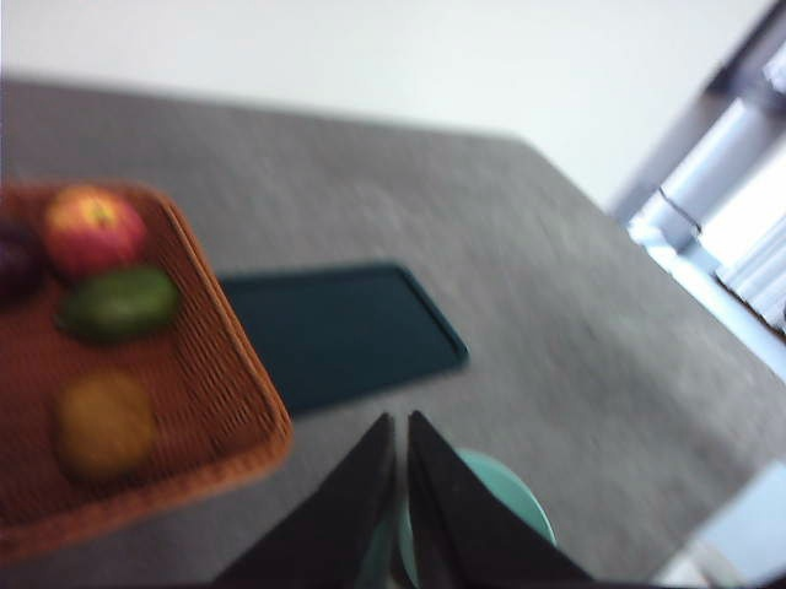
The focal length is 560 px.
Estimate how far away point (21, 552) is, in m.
0.269
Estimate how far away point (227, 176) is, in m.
0.663
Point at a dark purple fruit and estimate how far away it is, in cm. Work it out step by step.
Pixel: (22, 260)
Edge pixels: (22, 223), (22, 296)
Size in the image = 296 − 223 = 73 px
Actual size ≈ 5.2 cm
Distance from the camera = focal length × actual size / size in the image = 560 × 5.2 / 73 = 39.9 cm
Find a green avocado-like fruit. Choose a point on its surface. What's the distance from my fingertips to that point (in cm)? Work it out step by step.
Where the fingertips would meet: at (406, 429), depth ≈ 12.3 cm
Green avocado-like fruit: at (118, 306), depth ≈ 39.7 cm
Ahead = object depth − fingertip depth = 39.7 − 12.3 = 27.4 cm
Right of the fingertips ≈ -20.2 cm
Down from the fingertips ≈ -2.2 cm
Total distance = √(ahead² + right² + down²) = √(27.4² + (-20.2)² + (-2.2)²) = 34.1 cm
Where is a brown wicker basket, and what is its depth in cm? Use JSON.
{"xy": [225, 428], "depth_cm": 40.0}
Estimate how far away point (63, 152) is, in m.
0.569
